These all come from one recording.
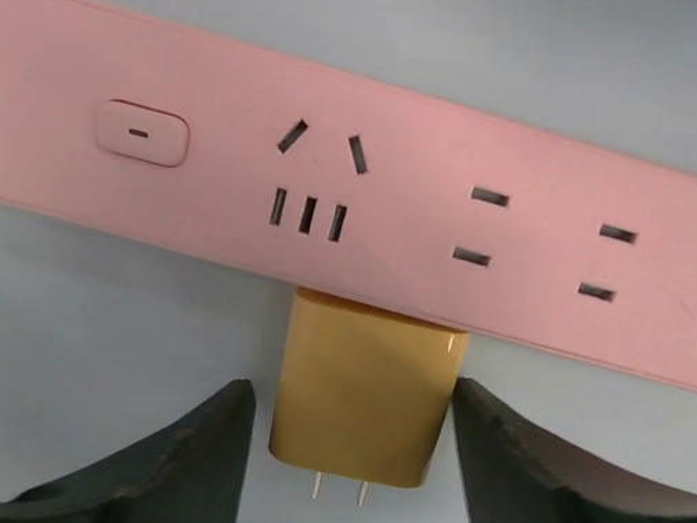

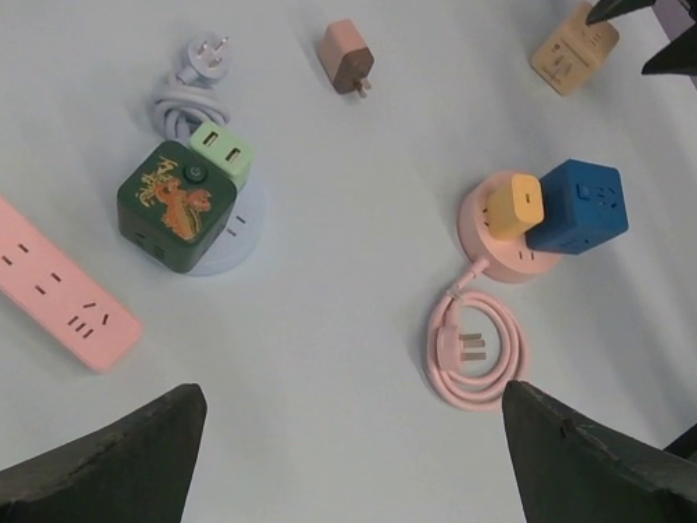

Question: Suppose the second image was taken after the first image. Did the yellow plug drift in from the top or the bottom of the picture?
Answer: the bottom

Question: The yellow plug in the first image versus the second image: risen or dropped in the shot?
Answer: dropped

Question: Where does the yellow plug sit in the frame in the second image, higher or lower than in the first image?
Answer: higher

